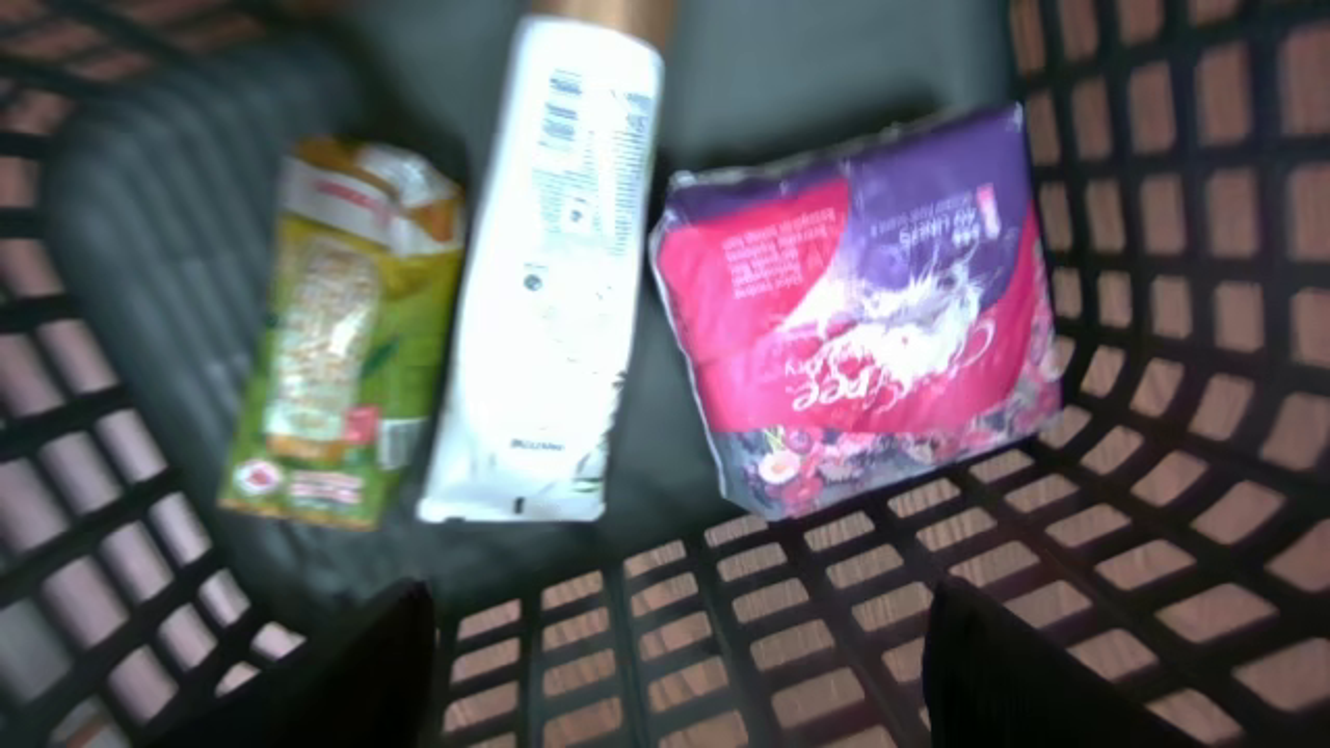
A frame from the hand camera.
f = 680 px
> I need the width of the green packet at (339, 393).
Around 6.0 centimetres across.
